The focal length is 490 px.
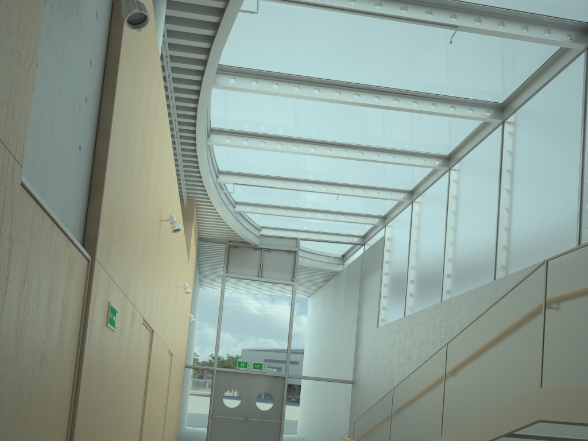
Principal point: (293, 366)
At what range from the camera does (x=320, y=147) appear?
8797mm

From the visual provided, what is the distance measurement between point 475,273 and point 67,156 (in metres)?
6.98

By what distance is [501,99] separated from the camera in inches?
289

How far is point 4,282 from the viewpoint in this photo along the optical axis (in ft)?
5.02

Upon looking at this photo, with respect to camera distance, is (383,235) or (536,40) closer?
(536,40)

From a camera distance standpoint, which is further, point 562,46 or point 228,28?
point 562,46

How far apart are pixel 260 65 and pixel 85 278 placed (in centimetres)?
555

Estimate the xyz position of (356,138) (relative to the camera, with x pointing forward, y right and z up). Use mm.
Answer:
(8601, 1109, 4028)

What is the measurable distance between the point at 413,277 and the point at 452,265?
5.72ft

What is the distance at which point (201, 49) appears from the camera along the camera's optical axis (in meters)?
5.74

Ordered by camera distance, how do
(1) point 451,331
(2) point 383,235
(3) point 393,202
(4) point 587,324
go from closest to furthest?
(4) point 587,324
(1) point 451,331
(3) point 393,202
(2) point 383,235

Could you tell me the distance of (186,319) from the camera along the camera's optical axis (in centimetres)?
1172

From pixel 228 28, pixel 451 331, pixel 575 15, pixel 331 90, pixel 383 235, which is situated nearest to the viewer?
pixel 228 28

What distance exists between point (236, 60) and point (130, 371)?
488 centimetres

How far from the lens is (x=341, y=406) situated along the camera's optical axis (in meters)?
13.8

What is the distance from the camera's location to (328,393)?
45.3ft

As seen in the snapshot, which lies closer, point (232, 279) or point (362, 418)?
point (362, 418)

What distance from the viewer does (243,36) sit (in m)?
6.12

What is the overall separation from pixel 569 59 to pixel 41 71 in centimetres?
673

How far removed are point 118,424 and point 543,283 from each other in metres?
3.50

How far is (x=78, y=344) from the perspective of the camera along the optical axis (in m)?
2.55

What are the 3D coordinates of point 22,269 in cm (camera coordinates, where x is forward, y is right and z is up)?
(173, -96, 34)

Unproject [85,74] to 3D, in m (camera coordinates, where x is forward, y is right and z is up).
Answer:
(2.35, -1.01, 1.41)
